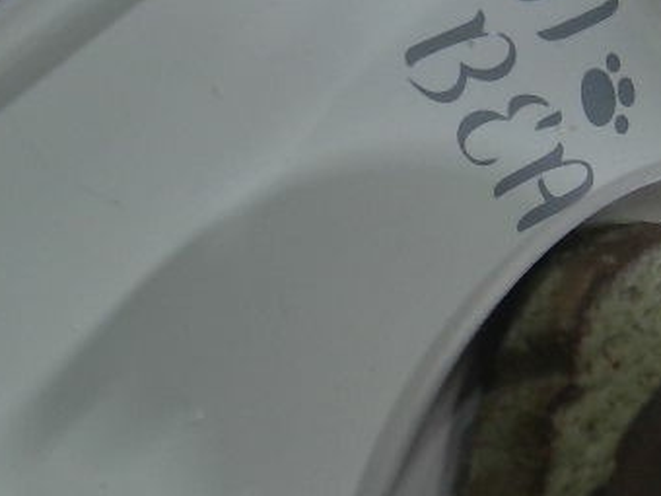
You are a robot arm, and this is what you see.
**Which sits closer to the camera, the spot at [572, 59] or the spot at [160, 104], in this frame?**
The spot at [160, 104]

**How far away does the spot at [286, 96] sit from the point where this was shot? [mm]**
About 196 millimetres

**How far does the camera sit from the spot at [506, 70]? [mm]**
About 226 millimetres

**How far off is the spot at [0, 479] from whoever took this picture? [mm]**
About 168 millimetres

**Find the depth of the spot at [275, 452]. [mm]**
About 197 millimetres

